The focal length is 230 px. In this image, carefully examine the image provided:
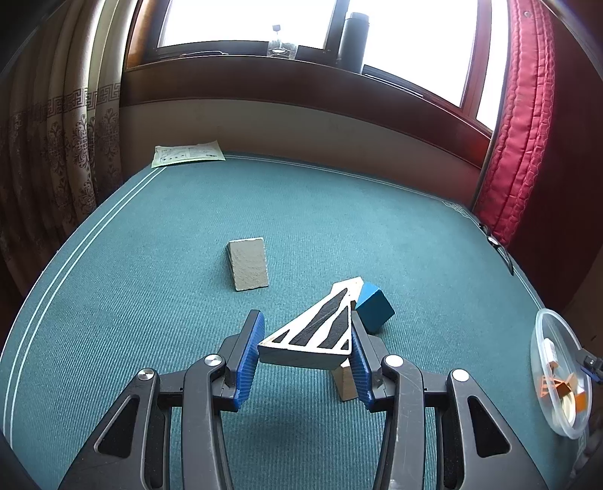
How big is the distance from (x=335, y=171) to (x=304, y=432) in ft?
1.623

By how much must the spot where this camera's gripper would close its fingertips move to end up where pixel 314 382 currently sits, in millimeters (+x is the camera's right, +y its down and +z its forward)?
(9, 53, 12)

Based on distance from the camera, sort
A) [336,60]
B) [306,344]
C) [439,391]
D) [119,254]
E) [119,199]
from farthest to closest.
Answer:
1. [336,60]
2. [119,199]
3. [119,254]
4. [306,344]
5. [439,391]

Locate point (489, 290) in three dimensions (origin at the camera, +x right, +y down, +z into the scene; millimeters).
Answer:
(290, 54, 265)

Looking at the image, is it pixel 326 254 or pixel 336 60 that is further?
pixel 336 60

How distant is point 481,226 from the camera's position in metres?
0.455

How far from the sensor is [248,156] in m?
0.474

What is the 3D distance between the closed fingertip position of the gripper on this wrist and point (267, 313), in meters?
0.058

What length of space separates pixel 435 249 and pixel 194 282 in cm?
33.1

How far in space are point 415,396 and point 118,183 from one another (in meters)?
0.745

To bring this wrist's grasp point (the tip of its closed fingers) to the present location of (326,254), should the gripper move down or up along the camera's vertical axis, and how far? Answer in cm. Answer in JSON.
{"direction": "up", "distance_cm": 3.5}

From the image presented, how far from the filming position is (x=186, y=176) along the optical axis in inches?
13.74

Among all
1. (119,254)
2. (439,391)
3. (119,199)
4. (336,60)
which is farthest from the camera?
(336,60)

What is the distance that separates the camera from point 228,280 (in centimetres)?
19.7

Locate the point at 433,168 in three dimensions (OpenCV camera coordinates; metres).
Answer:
(0.381, -0.250, 0.553)

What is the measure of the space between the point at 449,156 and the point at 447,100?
0.236m

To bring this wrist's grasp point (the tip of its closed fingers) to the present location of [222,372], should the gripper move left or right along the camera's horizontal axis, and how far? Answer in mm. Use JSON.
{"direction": "left", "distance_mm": 28}

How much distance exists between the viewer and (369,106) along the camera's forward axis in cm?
45.8

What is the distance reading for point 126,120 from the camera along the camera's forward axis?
40.3 cm

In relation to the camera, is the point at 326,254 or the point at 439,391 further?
the point at 326,254

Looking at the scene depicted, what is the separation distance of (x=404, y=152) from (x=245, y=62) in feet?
1.506

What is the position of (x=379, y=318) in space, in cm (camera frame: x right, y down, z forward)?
(6.6, 5.3, 18.3)

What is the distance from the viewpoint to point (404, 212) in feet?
1.308

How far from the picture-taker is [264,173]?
0.410 meters

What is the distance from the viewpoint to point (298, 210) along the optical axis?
0.319 metres

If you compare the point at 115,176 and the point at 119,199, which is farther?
the point at 115,176

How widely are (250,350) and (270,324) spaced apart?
0.291 feet
